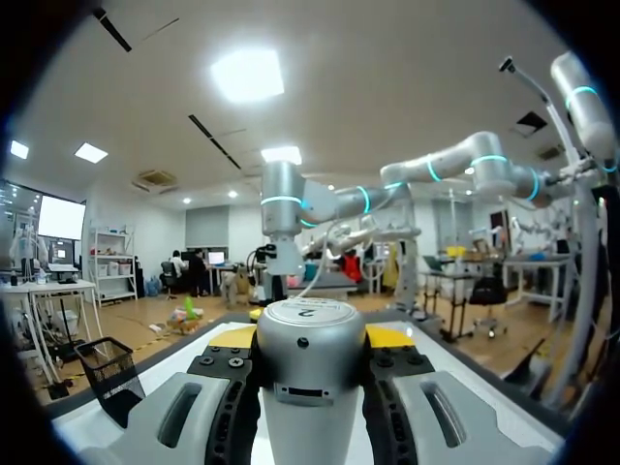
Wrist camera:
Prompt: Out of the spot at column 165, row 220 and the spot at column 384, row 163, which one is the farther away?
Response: From the camera's viewpoint, the farther of the spot at column 165, row 220 and the spot at column 384, row 163 is the spot at column 165, row 220.

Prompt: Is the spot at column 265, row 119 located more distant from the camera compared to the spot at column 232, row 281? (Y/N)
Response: N

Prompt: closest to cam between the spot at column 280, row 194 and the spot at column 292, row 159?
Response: Of the spot at column 280, row 194 and the spot at column 292, row 159, the shallower in depth is the spot at column 280, row 194.

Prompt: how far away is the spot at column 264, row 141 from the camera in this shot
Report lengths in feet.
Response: The depth of the spot at column 264, row 141 is 8.9 feet.

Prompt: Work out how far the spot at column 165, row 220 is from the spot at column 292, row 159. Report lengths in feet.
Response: In the real scene, the spot at column 165, row 220 and the spot at column 292, row 159 are separated by 12.7 feet, point to point.

